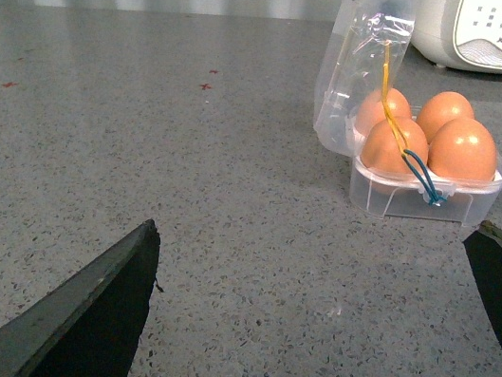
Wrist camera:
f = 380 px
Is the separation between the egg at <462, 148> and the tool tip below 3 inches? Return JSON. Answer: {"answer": false}
